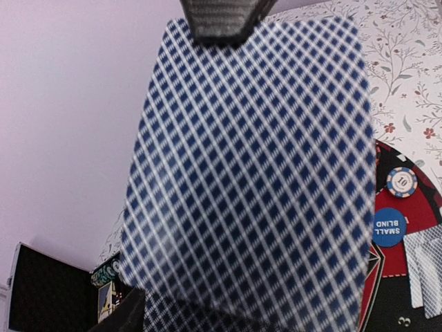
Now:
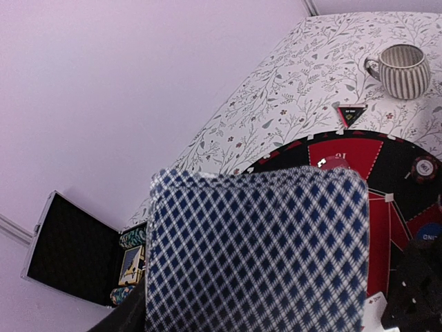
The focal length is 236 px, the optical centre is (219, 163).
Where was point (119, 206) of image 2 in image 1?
[85, 246]
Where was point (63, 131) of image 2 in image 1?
[18, 183]
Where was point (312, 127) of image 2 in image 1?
hidden
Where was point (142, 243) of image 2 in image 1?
[112, 279]
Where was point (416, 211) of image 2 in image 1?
hidden
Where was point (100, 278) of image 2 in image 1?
[80, 319]
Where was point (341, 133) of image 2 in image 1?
hidden
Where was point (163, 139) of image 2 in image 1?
[114, 173]
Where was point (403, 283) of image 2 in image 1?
moved
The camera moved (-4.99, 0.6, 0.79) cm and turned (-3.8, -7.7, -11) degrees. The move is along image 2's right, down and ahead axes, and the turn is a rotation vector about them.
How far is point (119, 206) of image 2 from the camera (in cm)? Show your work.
Match in image 1: (85, 246)
Lens distortion: too large to triangulate
Depth ≈ 60.7 cm
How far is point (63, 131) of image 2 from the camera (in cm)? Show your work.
Match in image 1: (18, 183)
Lens distortion: too large to triangulate
Depth ≈ 47.6 cm
